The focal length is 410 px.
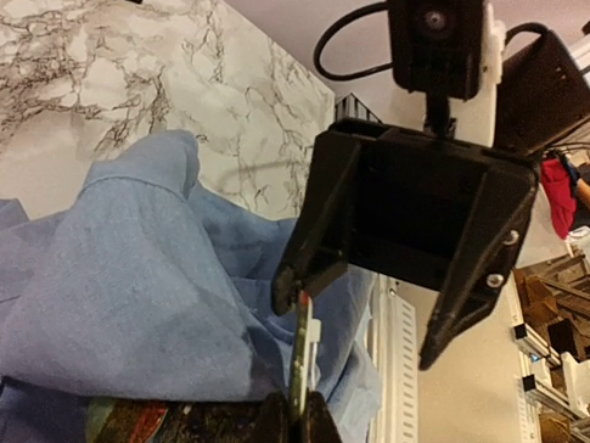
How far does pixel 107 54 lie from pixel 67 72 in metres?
0.048

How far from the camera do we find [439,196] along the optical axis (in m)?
0.167

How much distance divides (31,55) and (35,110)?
5.3cm

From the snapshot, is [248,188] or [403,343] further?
[403,343]

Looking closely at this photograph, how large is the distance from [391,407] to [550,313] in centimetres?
303.1

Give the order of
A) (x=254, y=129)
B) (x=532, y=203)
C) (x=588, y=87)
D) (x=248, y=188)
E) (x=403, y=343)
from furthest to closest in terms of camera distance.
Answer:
(x=403, y=343), (x=254, y=129), (x=248, y=188), (x=588, y=87), (x=532, y=203)

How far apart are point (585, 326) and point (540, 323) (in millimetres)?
417

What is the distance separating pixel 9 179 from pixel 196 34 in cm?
27.2

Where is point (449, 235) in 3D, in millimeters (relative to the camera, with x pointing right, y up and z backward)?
(68, -7, -175)

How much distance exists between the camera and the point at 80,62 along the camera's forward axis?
0.280 metres

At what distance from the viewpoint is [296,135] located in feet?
1.467

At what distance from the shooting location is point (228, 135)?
36.9cm

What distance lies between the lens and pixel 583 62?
0.924 feet

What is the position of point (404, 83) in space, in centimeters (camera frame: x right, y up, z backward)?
(4.2, 5.2, -14.7)

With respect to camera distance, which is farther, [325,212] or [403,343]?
[403,343]

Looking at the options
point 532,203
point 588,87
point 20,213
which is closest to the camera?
point 532,203

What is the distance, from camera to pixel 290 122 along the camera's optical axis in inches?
17.72

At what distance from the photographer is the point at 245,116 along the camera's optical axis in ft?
1.313

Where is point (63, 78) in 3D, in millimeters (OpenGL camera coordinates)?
(-173, 104, -263)

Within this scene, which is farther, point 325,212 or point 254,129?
point 254,129

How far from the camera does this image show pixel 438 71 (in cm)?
13.7

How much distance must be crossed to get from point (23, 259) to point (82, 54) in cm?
19.1

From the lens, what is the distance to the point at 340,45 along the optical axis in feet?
1.922
